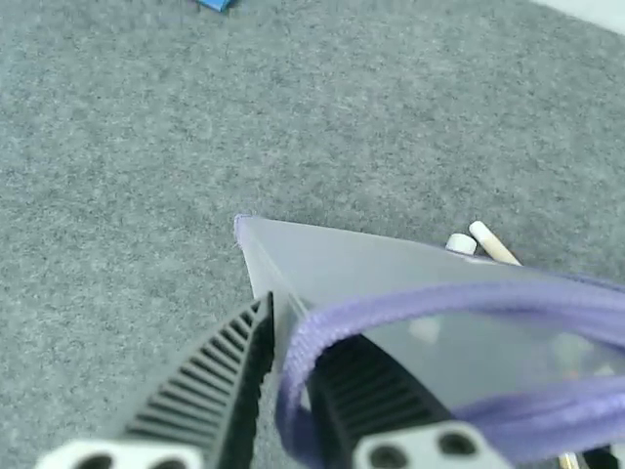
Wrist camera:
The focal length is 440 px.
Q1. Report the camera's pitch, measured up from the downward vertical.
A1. Roughly 19 deg.

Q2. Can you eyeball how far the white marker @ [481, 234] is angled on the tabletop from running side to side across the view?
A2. Roughly 52 deg.

